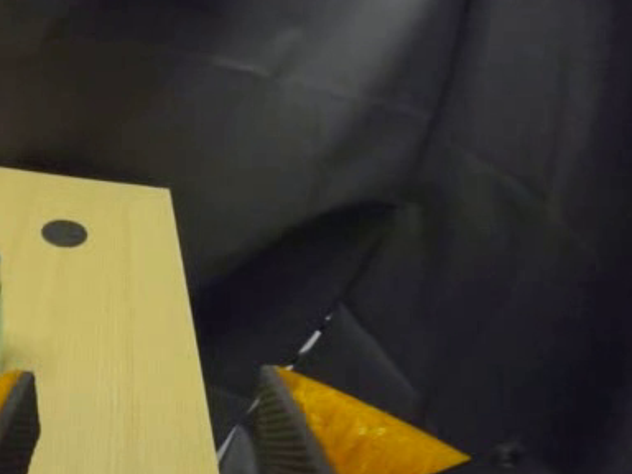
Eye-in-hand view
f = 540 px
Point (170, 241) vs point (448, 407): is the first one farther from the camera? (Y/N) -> N
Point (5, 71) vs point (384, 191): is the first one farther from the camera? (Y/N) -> N
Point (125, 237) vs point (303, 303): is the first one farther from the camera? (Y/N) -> N
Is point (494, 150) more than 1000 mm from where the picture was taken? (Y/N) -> N
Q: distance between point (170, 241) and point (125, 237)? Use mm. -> approximately 56 mm
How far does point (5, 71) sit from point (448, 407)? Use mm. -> approximately 880 mm
